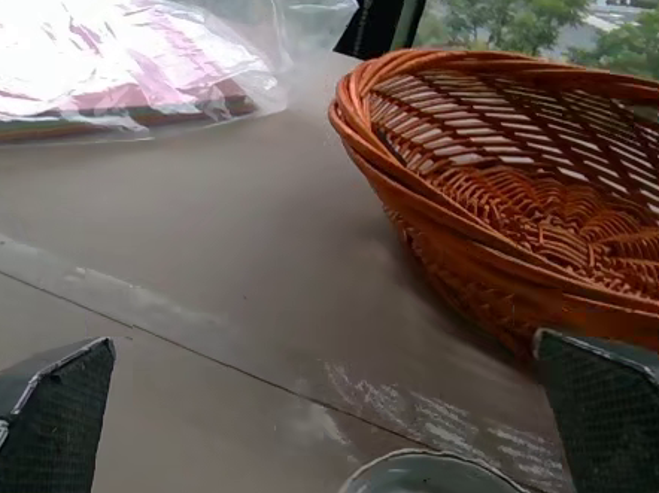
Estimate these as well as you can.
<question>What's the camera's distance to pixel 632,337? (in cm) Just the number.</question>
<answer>18.8</answer>
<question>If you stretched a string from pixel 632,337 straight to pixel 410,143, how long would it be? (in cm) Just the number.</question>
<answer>19.7</answer>
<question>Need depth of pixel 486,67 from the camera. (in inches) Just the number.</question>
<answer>14.5</answer>
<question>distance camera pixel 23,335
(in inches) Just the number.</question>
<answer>8.3</answer>
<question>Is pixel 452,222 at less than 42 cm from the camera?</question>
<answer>yes</answer>
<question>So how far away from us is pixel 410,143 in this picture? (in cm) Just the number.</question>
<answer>35.8</answer>
